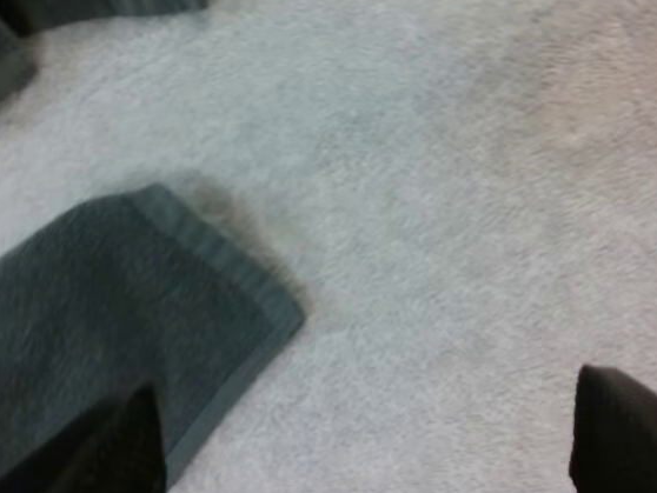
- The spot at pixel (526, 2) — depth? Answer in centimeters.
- around 24.5 centimeters
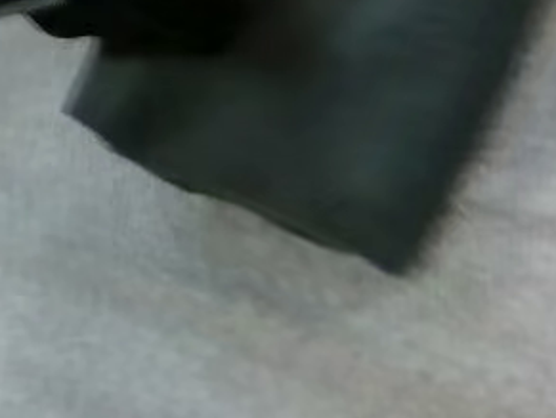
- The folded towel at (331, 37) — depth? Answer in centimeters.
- around 42.8 centimeters
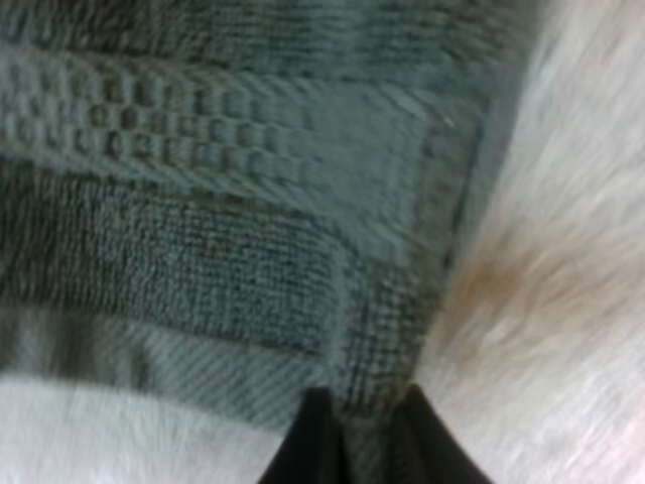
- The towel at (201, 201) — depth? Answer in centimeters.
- around 10.4 centimeters
